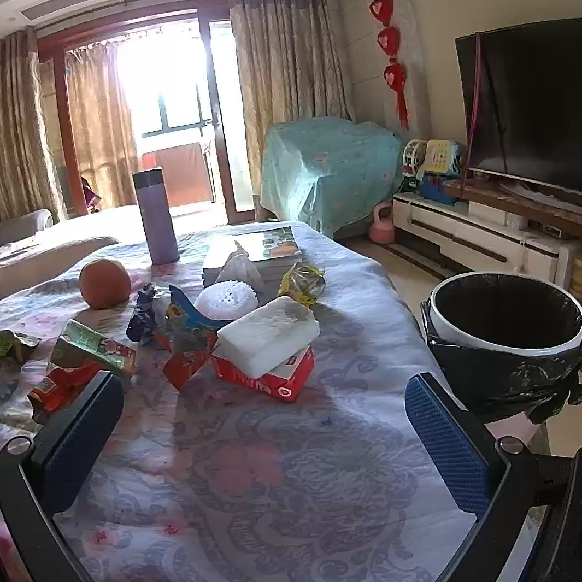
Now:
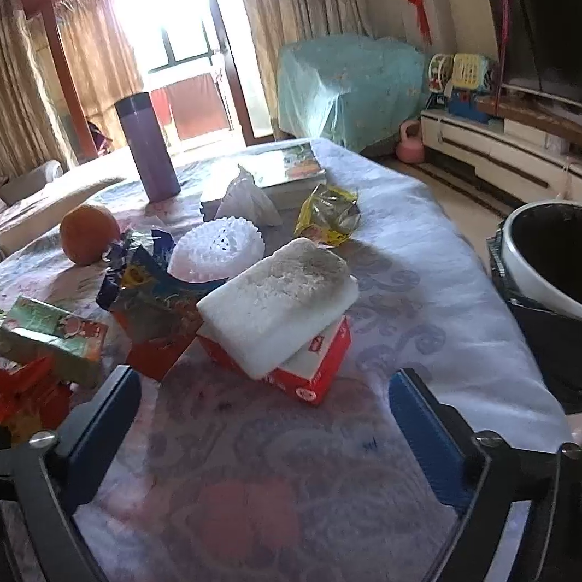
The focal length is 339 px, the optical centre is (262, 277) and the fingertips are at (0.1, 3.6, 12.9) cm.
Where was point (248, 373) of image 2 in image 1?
[248, 375]
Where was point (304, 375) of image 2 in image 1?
[283, 377]
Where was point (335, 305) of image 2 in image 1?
[304, 336]
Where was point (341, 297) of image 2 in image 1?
[308, 331]
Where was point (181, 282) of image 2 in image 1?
[204, 318]
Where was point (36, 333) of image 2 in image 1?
[86, 347]
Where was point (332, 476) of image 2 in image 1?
[302, 440]
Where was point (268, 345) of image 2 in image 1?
[262, 356]
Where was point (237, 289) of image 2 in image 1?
[243, 324]
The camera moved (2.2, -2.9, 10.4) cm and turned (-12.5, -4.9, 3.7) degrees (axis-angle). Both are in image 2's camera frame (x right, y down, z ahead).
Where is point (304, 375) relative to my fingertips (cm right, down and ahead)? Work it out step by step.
Match in image 1: (283, 377)
Lens distortion: small
With the camera's turn undone = (283, 377) rotated by (12.5, 4.9, -3.7) degrees = (315, 298)
Disparity in y = 298 - 375 = -77 px
Pixels from centre = 298 - 277 = 21 px
Depth = (focal length · move down - pixels from centre · move ahead) / disparity = (339 · (-2.9) - 21 · 10.4) / (-77) = (-983.1 - 218.4) / (-77) = -1201.5 / (-77) = 15.6 cm
Right of the camera ≈ 2.0 cm
Down from the camera ≈ 4.7 cm
Offset = (right, down, depth) - fingertips = (2.0, 4.7, 15.6) - (0.1, 3.6, 12.9) = (1.9, 1.1, 2.7) cm
If I closed now, would that point be between the fingertips? no
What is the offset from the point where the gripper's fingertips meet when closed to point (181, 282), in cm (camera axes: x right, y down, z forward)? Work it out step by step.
Match in image 1: (204, 318)
Lens distortion: small
With the camera's turn undone = (204, 318) rotated by (12.5, 4.9, -3.7) degrees = (234, 246)
Disparity in x = 234 - 181 = 53 px
Pixels from centre = 234 - 262 = -28 px
Depth = (focal length · move right - pixels from centre · move ahead) / disparity = (339 · 2.2 - (-28) · 10.4) / 53 = (745.8 - (-291.2)) / 53 = 1037 / 53 = 19.6 cm
Right of the camera = (x - centre x) · depth / focal length = (181 - 262) · 19.6 / 339 = -4.7 cm
Down from the camera = (y - centre y) · depth / focal length = (282 - 277) · 19.6 / 339 = 0.3 cm
Offset = (right, down, depth) - fingertips = (-4.7, 0.3, 19.6) - (0.1, 3.6, 12.9) = (-4.8, -3.3, 6.7) cm
If I closed now, would that point be between the fingertips? no
